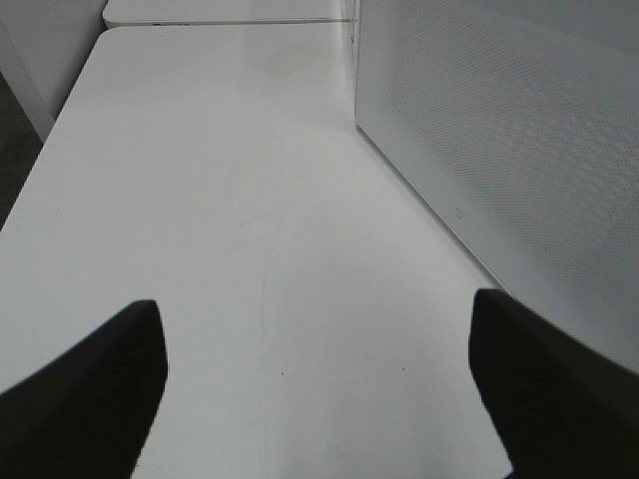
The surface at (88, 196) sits 0.48 m from the camera.
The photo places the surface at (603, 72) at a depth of 0.27 m.
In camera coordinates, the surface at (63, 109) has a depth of 0.57 m.
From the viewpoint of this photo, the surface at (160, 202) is 0.48 m away.
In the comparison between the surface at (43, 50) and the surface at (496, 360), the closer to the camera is the surface at (496, 360).
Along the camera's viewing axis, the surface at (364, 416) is 0.34 m out.
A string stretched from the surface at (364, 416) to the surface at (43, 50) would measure 0.50 m.
